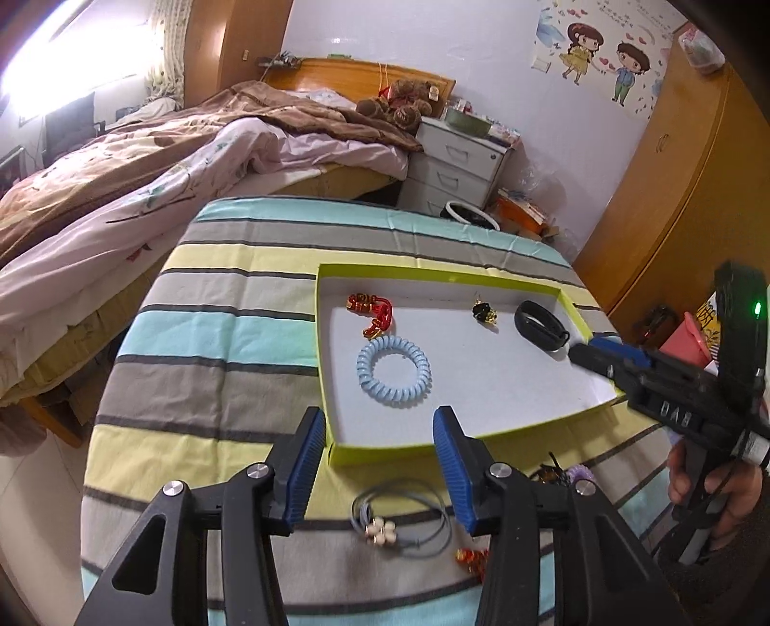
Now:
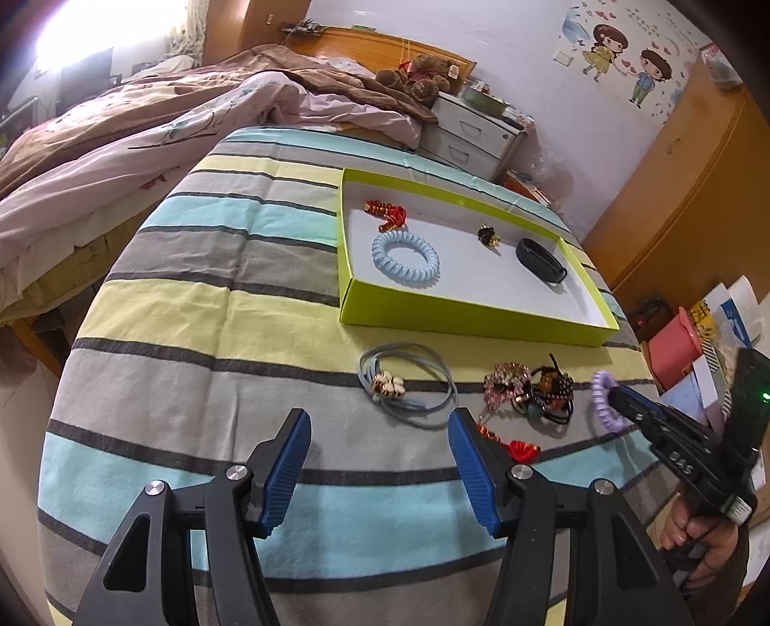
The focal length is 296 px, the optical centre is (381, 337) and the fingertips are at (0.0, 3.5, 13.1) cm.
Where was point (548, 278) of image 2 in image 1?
[550, 346]
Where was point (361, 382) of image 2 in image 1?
[354, 527]
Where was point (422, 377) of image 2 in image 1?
[414, 509]
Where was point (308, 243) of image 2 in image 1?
[288, 368]
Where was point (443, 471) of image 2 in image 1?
[436, 591]
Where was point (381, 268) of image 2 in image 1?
[368, 391]
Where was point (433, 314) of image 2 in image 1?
[425, 446]
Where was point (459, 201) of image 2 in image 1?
[450, 278]
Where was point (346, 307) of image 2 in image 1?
[333, 456]
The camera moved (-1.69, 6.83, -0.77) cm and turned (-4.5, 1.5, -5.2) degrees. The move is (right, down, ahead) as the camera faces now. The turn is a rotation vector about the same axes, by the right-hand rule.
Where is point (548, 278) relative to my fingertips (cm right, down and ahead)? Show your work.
Same point in image 1: (550, 346)
Lens distortion: too large to triangulate
Estimated depth ≈ 28.0 cm
Right of the camera ≈ 18.1 cm
Down from the camera ≈ -6.4 cm
From the fingertips = (right, down, depth) − fingertips = (18.1, -6.4, 28.0) − (0.0, 3.5, 13.1) = (18.1, -9.9, 14.9) cm
Would the fingertips close on that exact spot? no
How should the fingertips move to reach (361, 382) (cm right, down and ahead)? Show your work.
Same point in image 1: (354, 527)
Lens distortion: too large to triangulate
Estimated depth ≈ 15.2 cm
Right of the camera = (x − centre x) × depth ÷ focal length = (361 − 381) × 15.2 ÷ 296 = -1.0 cm
Down from the camera = (y − centre y) × depth ÷ focal length = (382 − 337) × 15.2 ÷ 296 = 2.3 cm
From the fingertips = (right, down, depth) − fingertips = (-1.0, 2.3, 15.2) − (0.0, 3.5, 13.1) = (-1.0, -1.2, 2.1) cm
Would the fingertips close on that exact spot? no
